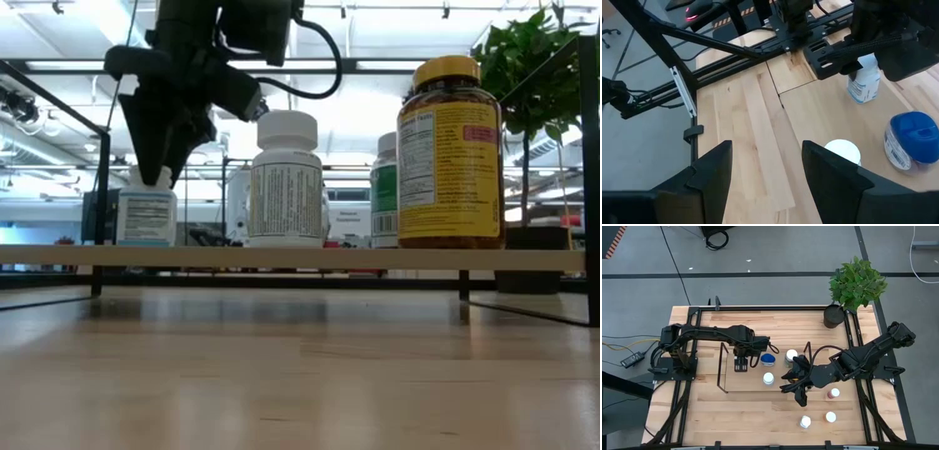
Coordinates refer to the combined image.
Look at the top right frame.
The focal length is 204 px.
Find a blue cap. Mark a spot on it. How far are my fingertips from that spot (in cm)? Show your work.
Where the fingertips would meet: at (770, 149), depth ≈ 10.9 cm
Blue cap: at (913, 134), depth ≈ 23.7 cm
Forward = object depth − fingertip depth = 23.7 − 10.9 = 12.8 cm
Right of the fingertips ≈ 18.2 cm
Down from the fingertips ≈ 0.5 cm
Total distance = √(forward² + right² + down²) = √(12.8² + 18.2² + 0.5²) = 22.3 cm
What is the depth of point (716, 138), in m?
0.512
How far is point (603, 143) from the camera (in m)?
2.099
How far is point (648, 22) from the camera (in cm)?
47.1
